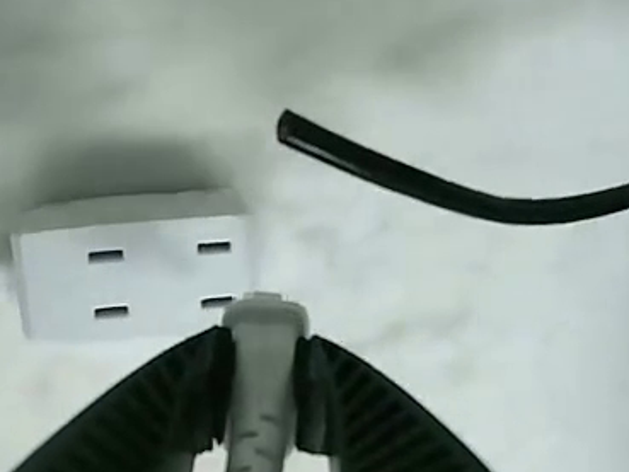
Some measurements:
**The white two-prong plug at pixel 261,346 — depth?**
The camera is 13.3 centimeters from the white two-prong plug at pixel 261,346.

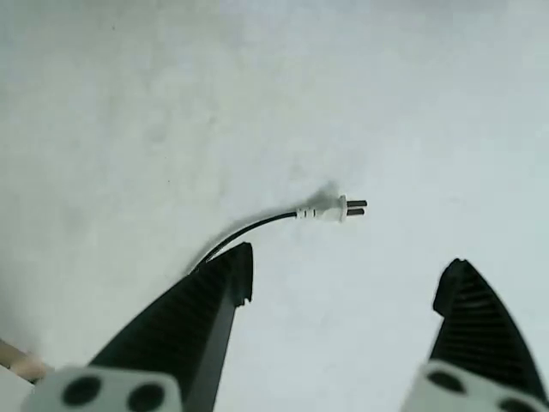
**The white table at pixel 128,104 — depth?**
The camera is 24.7 centimeters from the white table at pixel 128,104.

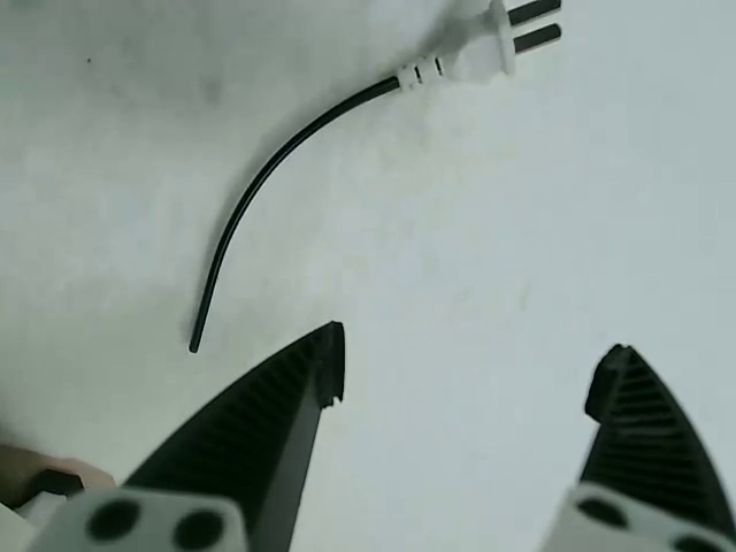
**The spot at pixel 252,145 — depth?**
The camera is 17.9 centimeters from the spot at pixel 252,145.

